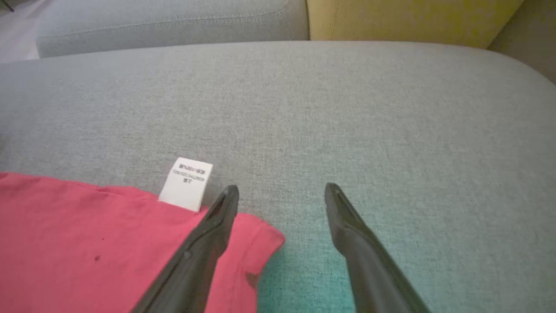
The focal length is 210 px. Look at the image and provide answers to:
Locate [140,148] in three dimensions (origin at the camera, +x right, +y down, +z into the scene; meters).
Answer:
(-0.110, -0.021, 0.170)

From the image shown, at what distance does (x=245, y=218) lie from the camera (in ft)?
0.433

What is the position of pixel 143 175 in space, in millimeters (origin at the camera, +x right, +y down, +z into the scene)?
(-101, 1, 158)

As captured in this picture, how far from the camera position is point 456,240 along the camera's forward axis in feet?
0.439

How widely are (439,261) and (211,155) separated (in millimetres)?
169

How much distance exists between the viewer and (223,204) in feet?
0.305

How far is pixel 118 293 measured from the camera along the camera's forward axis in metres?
0.120

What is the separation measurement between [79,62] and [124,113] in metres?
0.154

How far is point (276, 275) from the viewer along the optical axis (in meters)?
0.126

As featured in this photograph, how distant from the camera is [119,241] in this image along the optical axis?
131mm

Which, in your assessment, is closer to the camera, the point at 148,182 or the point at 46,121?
the point at 148,182

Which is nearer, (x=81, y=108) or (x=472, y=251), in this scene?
(x=472, y=251)

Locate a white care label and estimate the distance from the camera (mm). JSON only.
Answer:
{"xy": [186, 183], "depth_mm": 137}

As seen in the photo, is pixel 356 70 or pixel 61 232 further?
pixel 356 70

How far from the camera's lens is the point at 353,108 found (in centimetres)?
18.8

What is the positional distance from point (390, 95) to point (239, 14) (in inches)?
12.30

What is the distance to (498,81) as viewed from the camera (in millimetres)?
217

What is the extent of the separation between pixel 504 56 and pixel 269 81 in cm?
31.0
